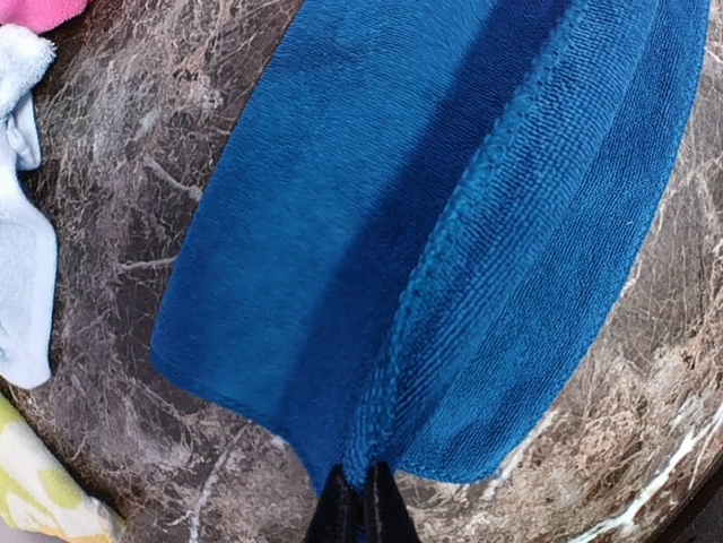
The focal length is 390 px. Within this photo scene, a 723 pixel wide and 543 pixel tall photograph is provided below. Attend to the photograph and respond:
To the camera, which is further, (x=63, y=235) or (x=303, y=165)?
(x=63, y=235)

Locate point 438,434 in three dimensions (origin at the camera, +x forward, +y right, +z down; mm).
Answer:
(122, 30, 55)

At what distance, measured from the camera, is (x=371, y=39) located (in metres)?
0.11

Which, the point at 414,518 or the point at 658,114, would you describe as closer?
the point at 658,114

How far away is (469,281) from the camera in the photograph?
0.11 meters

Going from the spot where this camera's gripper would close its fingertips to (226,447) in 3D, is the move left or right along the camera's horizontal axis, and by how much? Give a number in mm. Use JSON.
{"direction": "left", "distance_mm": 54}

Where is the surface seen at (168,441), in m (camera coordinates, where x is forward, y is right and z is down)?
(0.147, -0.081, 0.075)

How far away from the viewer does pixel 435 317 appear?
11.0 cm

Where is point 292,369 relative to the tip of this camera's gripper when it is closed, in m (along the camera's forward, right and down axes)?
(0.035, -0.023, -0.021)

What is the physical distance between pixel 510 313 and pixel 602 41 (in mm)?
98

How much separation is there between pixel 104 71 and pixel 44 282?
0.10 m

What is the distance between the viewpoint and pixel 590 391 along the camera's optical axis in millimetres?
120

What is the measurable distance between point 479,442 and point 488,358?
3.2cm

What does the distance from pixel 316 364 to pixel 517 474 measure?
9.1 cm

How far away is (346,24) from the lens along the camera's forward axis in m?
0.11

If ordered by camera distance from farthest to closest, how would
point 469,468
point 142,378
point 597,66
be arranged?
point 142,378
point 469,468
point 597,66

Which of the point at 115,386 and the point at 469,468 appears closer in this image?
the point at 469,468

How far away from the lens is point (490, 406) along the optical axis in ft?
0.39

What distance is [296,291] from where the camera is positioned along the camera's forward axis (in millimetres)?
124

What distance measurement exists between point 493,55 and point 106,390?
0.677 ft

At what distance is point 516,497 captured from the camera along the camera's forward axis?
0.426 ft

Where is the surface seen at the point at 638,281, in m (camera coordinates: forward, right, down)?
(0.111, 0.102, 0.003)

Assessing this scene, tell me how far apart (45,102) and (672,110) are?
263mm

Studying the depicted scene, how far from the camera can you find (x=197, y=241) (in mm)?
125

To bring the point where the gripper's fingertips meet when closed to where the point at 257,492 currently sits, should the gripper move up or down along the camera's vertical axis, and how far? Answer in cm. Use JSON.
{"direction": "down", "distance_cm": 4.0}

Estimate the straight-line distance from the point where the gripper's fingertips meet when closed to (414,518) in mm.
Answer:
69

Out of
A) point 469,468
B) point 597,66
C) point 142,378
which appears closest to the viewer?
point 597,66
